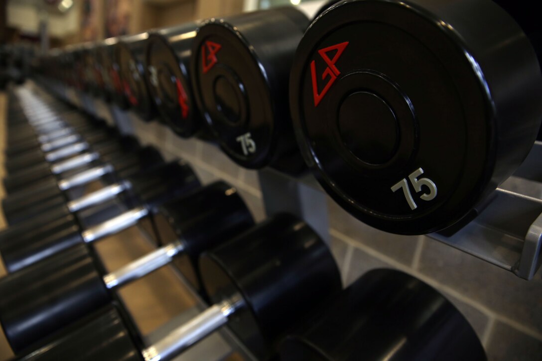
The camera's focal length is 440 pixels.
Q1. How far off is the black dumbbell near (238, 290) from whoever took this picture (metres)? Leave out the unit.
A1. 0.46

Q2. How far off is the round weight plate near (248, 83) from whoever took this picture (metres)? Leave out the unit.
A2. 0.41

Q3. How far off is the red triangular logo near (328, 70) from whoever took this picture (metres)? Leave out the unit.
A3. 0.32

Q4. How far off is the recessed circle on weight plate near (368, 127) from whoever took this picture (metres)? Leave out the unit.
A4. 0.31

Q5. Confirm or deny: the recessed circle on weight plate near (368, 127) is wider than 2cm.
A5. yes

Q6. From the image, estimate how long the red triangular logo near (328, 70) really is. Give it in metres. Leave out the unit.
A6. 0.05

